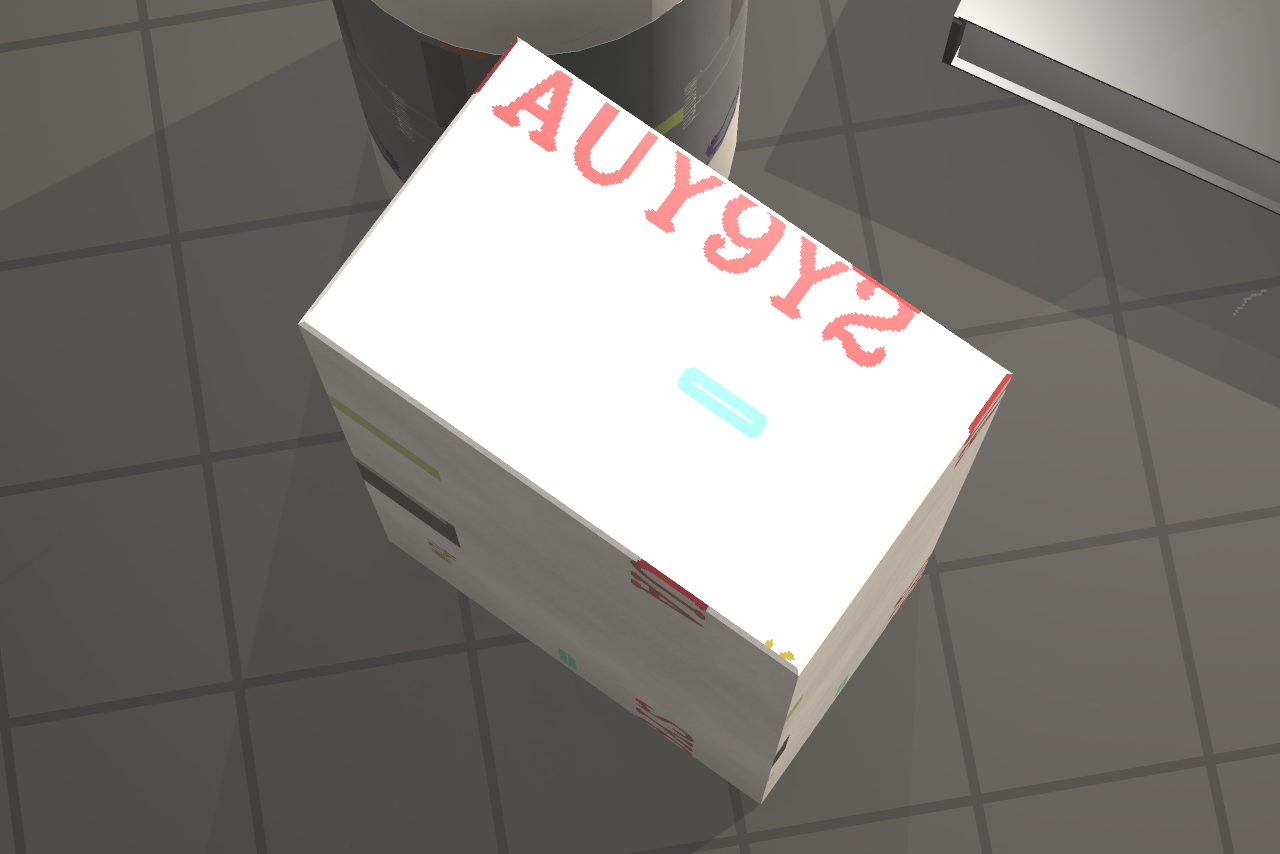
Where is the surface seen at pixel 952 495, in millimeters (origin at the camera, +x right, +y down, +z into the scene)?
(53, 12, 557)

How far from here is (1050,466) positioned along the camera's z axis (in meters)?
0.663

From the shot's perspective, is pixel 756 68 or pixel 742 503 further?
pixel 756 68

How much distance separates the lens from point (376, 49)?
0.554 metres

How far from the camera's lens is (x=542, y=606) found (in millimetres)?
595

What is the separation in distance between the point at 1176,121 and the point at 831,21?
0.252 ft

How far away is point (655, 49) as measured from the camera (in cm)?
54.0

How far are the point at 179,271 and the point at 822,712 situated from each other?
16.2 cm

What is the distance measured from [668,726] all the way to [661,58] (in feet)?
0.483

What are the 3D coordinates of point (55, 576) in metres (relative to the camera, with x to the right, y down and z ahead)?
(-0.118, 0.030, 0.658)

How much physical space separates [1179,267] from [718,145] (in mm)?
106

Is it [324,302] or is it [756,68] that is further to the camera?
[756,68]

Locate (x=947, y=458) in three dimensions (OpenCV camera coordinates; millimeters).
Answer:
(46, 5, 484)

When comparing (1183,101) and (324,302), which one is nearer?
(324,302)

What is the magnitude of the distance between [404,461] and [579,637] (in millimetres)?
70

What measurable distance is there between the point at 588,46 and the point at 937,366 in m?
0.083

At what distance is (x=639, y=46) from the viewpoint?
53.4 centimetres

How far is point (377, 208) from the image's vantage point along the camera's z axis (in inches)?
26.59

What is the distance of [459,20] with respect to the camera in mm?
512

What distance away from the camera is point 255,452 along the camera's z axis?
66.4 cm

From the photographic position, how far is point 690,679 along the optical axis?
0.554 metres
